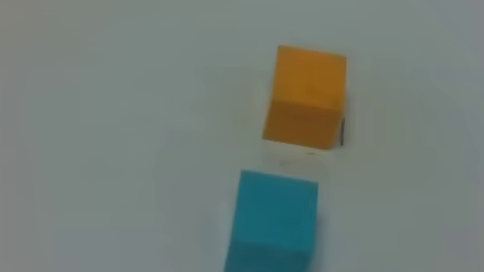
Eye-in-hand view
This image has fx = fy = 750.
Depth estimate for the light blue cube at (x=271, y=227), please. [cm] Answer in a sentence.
In this image, the depth of the light blue cube at (x=271, y=227) is roughly 36.1 cm.

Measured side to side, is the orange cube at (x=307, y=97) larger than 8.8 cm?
No.

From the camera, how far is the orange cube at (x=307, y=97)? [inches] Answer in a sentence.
The orange cube at (x=307, y=97) sits 16.1 in from the camera.

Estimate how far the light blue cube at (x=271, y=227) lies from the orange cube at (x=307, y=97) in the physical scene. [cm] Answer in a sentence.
The segment joining the orange cube at (x=307, y=97) and the light blue cube at (x=271, y=227) has a length of 8.3 cm.

